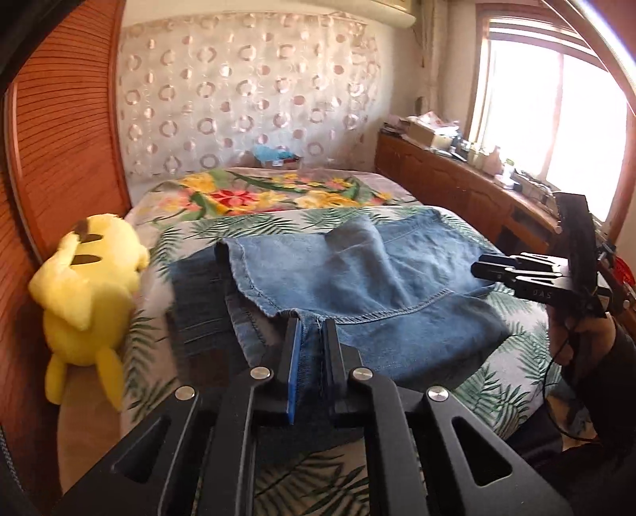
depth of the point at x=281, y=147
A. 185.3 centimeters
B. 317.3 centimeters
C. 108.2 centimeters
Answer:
A
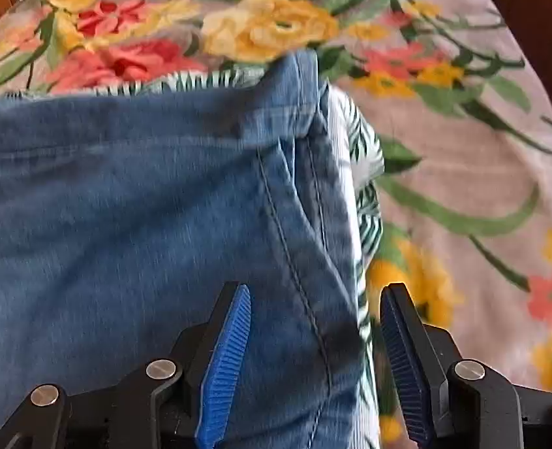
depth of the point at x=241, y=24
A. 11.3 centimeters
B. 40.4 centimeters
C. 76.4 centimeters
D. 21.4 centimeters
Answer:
C
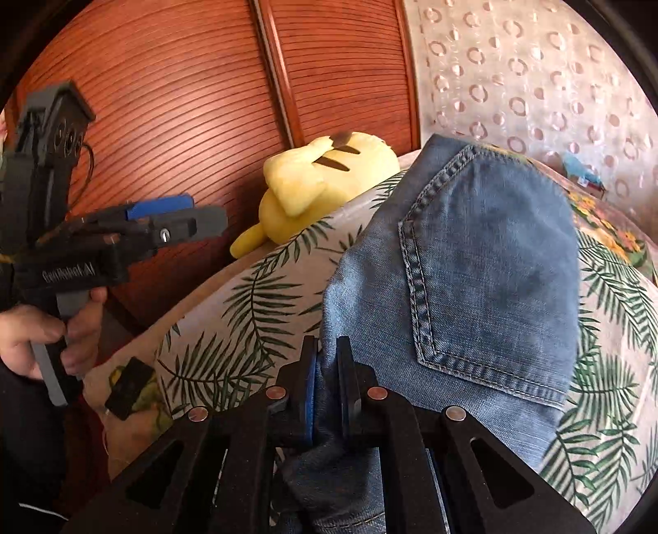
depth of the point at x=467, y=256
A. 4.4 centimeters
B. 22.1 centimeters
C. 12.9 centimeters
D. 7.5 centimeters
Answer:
C
